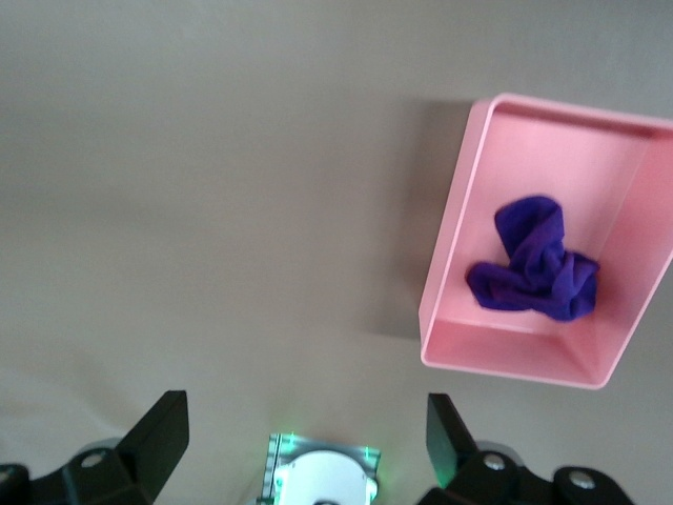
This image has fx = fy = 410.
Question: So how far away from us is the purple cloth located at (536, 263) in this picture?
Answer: about 19.2 inches

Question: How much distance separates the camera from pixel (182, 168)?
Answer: about 20.5 inches

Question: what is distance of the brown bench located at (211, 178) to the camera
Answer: about 20.6 inches

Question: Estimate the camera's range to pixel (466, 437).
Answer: about 4.6 inches

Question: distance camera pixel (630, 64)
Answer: about 17.8 inches

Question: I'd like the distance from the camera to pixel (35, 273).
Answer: about 23.4 inches

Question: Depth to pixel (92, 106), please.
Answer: about 19.5 inches

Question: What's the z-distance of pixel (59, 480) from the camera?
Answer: about 3.9 inches

